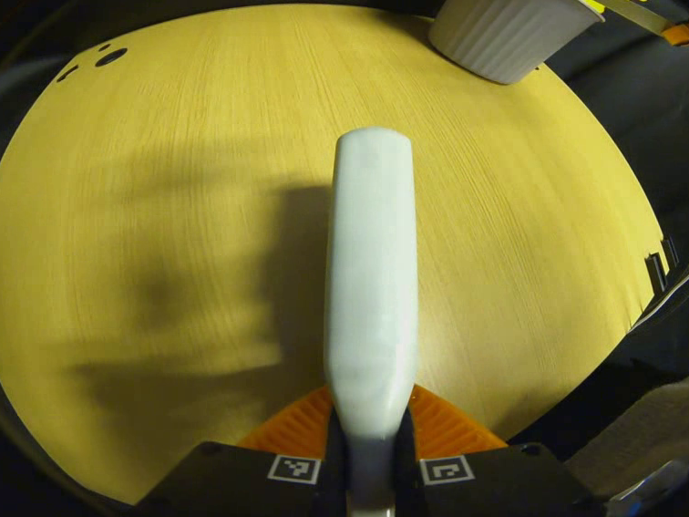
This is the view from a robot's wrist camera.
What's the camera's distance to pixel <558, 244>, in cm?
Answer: It's about 24.4 cm away.
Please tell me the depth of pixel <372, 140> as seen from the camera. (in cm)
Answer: I'd say 12.5 cm.
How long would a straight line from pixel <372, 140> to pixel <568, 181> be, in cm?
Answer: Around 31.4 cm, point to point.
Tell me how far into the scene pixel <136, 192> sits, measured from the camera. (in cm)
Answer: Looks like 17.4 cm.
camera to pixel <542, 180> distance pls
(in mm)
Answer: Maybe 265 mm.
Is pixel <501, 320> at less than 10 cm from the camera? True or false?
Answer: false
